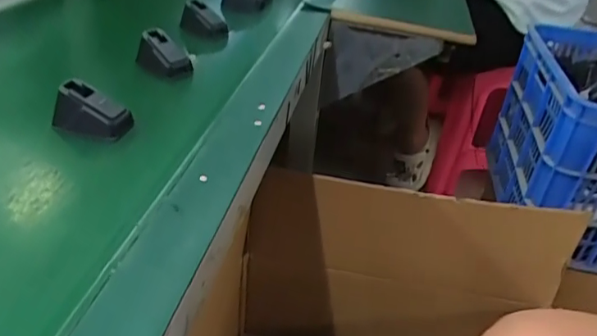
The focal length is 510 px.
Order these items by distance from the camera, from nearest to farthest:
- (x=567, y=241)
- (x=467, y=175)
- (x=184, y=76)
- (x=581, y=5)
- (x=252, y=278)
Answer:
(x=184, y=76) → (x=567, y=241) → (x=252, y=278) → (x=581, y=5) → (x=467, y=175)

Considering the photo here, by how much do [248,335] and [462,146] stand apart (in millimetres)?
854

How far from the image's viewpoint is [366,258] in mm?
798

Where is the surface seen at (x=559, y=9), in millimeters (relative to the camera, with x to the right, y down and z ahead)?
(594, -361, 1154)

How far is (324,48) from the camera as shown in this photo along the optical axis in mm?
889

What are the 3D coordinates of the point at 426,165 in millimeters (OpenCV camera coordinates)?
(394, -6, 1558)

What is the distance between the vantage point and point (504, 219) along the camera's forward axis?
707 mm

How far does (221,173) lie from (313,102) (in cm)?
60.9

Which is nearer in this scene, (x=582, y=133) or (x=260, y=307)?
(x=582, y=133)

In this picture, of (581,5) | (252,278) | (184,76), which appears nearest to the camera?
(184,76)

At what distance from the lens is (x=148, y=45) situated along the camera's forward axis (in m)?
0.618

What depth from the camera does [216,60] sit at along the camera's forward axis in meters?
0.769

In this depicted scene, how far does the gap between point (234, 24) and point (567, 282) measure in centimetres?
71.6

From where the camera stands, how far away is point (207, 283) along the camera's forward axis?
371 millimetres

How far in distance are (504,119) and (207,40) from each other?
1.960ft

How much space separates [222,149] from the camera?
466mm

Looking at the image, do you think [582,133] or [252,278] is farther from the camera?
[252,278]

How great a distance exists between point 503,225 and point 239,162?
43.3cm

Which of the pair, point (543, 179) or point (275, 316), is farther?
point (275, 316)

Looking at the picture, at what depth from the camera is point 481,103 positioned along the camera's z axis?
4.265ft

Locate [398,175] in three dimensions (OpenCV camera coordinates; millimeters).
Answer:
(319, 25, 1624)

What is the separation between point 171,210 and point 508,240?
52.7 cm

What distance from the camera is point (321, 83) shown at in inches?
40.35
